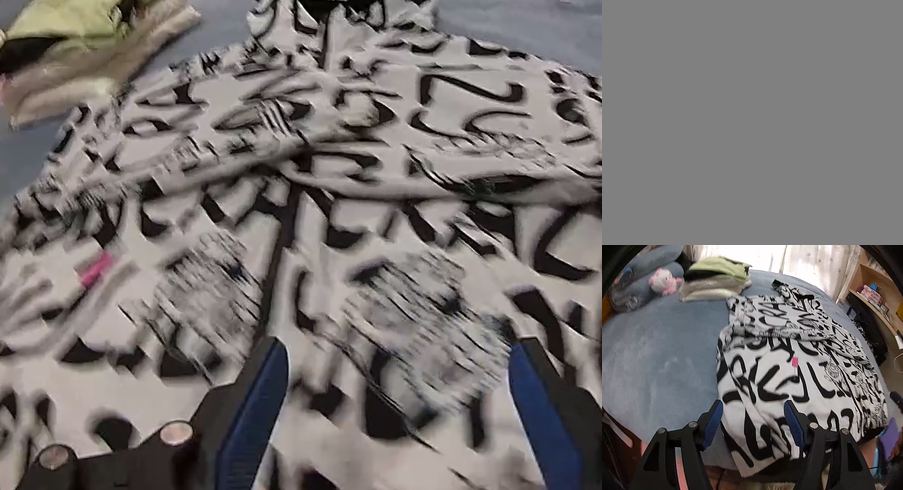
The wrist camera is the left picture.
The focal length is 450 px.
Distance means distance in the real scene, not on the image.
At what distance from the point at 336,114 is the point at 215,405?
0.353 meters

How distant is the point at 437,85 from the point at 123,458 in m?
0.441

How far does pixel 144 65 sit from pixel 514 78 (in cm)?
55.9

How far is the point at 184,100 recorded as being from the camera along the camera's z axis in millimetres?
517

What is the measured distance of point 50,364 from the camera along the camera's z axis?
10.32 inches

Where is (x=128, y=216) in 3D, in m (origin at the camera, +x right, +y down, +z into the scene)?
(-0.160, -0.024, 0.389)

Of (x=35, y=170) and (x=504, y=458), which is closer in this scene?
(x=504, y=458)

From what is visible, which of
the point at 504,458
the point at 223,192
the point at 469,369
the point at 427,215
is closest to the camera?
the point at 504,458

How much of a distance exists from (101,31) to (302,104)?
0.351m

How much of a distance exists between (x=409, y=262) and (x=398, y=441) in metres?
0.112

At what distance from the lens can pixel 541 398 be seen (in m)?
0.083

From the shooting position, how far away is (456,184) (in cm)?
30.7

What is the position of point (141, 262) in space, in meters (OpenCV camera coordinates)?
(-0.128, 0.014, 0.341)

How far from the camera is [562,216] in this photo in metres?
0.277

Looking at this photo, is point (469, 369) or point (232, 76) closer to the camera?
point (469, 369)

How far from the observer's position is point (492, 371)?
21.6cm

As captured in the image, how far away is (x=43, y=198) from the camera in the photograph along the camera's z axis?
1.413 feet

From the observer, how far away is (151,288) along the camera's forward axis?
31.0 centimetres

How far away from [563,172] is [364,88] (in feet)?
0.779

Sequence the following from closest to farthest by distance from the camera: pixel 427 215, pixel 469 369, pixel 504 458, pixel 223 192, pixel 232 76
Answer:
pixel 504 458, pixel 469 369, pixel 427 215, pixel 223 192, pixel 232 76

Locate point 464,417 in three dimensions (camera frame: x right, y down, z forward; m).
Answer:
(0.078, 0.087, 0.200)

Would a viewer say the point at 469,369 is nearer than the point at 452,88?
Yes

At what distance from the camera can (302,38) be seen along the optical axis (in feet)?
1.842
